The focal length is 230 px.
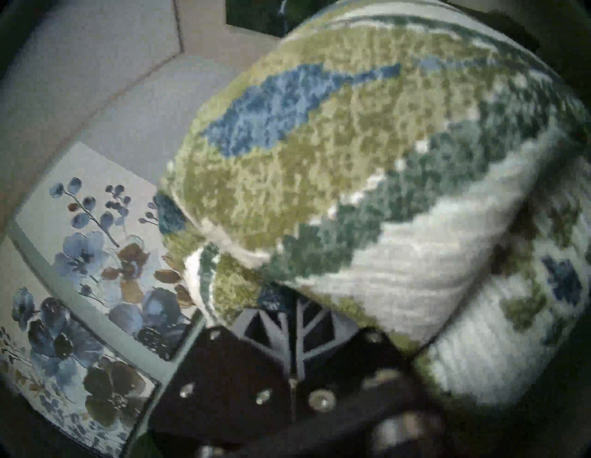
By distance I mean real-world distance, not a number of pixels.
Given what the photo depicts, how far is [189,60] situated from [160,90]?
0.45 meters

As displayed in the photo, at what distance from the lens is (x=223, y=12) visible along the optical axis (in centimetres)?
126.7

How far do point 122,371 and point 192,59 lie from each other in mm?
2115

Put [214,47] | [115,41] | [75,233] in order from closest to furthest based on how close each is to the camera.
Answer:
[75,233]
[115,41]
[214,47]

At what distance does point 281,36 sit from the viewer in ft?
4.28

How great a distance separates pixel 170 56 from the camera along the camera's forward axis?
1568 millimetres

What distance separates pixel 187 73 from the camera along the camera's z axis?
149.5 cm

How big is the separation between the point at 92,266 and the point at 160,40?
1.75m

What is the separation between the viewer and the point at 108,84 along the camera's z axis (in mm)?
1242

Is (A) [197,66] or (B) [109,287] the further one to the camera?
(A) [197,66]

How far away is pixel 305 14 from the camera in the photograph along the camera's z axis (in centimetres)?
112.9

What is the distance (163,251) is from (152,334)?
34.3 centimetres

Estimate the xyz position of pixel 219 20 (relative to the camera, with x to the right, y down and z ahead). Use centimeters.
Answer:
(-53.4, -149.4, 132.2)

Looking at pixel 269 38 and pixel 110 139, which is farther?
pixel 269 38

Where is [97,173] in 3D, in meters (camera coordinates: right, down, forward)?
(-1.037, -0.296, 1.017)

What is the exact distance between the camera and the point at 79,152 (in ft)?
3.42

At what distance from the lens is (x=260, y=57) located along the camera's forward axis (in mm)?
1487

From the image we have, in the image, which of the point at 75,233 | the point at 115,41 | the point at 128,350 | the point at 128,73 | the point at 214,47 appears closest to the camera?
the point at 128,350

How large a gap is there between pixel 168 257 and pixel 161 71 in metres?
1.50

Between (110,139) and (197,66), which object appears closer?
(110,139)

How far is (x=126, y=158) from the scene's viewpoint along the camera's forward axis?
1.11 meters

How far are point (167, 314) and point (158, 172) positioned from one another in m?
0.73

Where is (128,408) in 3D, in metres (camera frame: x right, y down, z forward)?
(-0.641, 0.686, 0.669)
